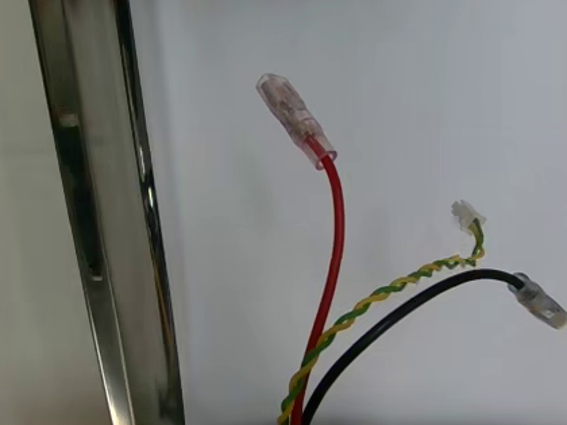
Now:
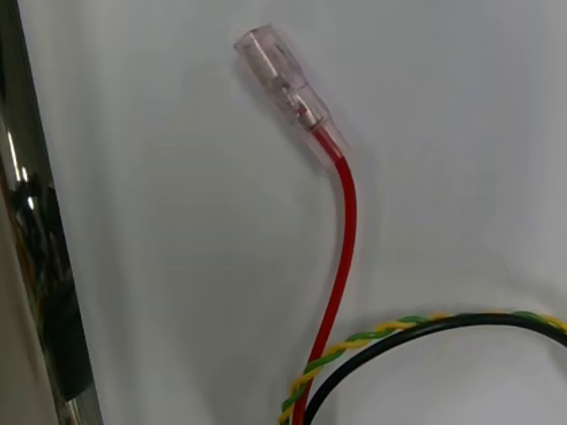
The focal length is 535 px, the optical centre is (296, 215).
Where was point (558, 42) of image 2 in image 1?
[351, 23]
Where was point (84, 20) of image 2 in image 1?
[158, 21]
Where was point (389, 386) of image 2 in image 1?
[297, 191]
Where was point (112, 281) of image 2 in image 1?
[167, 140]
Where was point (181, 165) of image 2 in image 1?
[198, 82]
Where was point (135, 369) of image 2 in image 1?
[177, 187]
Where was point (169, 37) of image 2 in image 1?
[193, 26]
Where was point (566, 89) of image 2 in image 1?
[357, 42]
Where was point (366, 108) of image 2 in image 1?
[275, 54]
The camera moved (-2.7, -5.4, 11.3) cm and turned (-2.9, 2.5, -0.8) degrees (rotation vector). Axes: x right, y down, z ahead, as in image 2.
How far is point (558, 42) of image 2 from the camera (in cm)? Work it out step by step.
Match in image 1: (351, 23)
Lens distortion: small
Corrected for the turn = (351, 23) rotated by (2.9, -2.5, 0.8) degrees = (331, -7)
Parallax in x = 331 − 558 = -227 px
Pixels from centre = 331 − 296 = 35 px
Depth = (focal length × move right − pixels from centre × move ahead) ÷ parallax = (535 × (-2.7) − 35 × 11.3) ÷ (-227) = (-1444.5 − 395.5) ÷ (-227) = -1840 ÷ (-227) = 8.1 cm
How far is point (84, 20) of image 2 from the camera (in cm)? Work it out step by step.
Match in image 1: (158, 21)
Lens distortion: small
Corrected for the turn = (158, 21) rotated by (2.9, -2.5, 0.8) degrees = (133, -15)
Parallax in x = 133 − 84 = 49 px
Pixels from centre = 133 − 296 = -163 px
Depth = (focal length × move right − pixels from centre × move ahead) ÷ parallax = (535 × (-2.7) − (-163) × 11.3) ÷ 49 = (-1444.5 − (-1841.9)) ÷ 49 = 397.4 ÷ 49 = 8.1 cm
